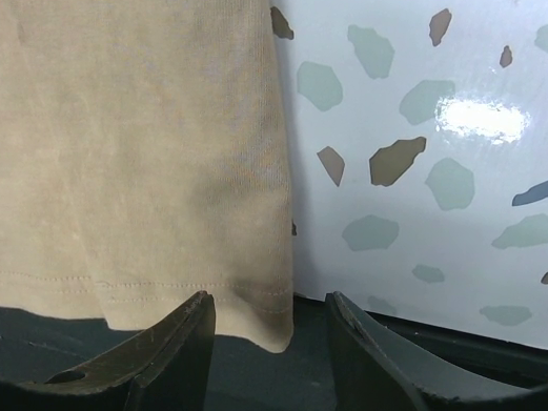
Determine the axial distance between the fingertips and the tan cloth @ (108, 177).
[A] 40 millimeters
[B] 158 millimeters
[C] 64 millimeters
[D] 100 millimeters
A
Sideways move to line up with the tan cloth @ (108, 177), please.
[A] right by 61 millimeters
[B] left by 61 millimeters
B
